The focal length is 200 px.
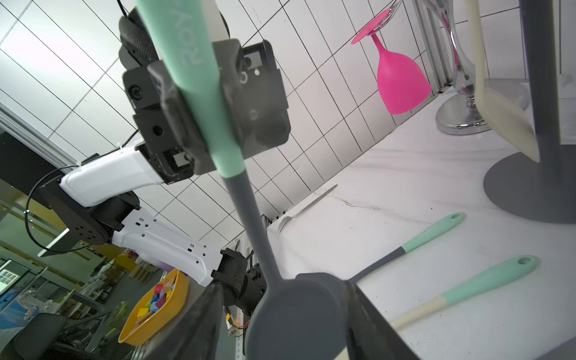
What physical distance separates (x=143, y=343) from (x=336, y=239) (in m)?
0.729

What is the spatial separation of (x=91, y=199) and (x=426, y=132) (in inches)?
27.98

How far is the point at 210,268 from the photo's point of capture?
1.333 ft

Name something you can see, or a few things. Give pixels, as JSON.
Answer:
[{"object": "dark blade", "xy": [299, 308]}]

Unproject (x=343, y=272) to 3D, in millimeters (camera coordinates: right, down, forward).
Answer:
(128, 175, 408)

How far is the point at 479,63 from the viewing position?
230 millimetres

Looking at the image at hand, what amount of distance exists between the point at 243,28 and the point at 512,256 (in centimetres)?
66.8

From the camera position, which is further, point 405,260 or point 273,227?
point 273,227

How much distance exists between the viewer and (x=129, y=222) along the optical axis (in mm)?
351

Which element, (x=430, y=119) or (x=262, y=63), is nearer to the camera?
(x=262, y=63)

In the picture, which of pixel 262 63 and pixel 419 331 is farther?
pixel 419 331

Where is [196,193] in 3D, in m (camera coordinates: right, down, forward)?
(-0.290, 0.045, 0.697)

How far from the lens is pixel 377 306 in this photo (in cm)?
32.8

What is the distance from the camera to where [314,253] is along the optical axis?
490mm

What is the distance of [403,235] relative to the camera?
38.1 cm

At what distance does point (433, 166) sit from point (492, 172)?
0.321 ft

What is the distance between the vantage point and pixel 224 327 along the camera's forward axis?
50.8cm

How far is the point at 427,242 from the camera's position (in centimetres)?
34.4
